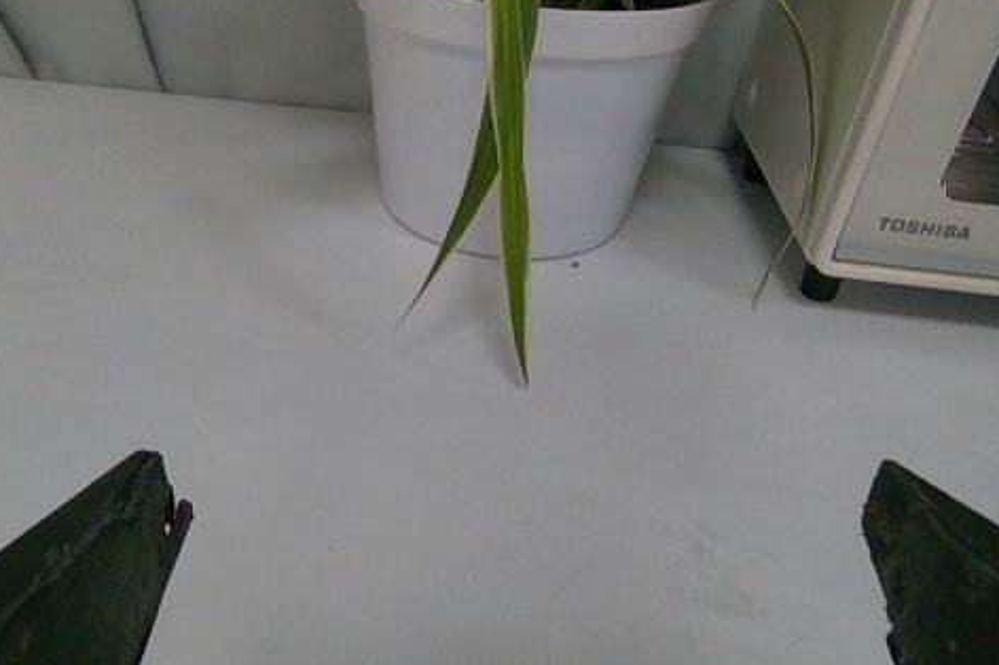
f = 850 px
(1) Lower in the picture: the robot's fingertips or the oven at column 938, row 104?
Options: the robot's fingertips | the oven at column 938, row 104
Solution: the robot's fingertips
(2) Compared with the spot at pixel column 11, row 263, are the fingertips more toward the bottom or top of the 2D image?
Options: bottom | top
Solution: bottom
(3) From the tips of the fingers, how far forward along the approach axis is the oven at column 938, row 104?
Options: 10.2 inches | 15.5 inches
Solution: 10.2 inches
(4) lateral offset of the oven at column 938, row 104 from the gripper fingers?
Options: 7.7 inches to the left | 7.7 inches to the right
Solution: 7.7 inches to the right
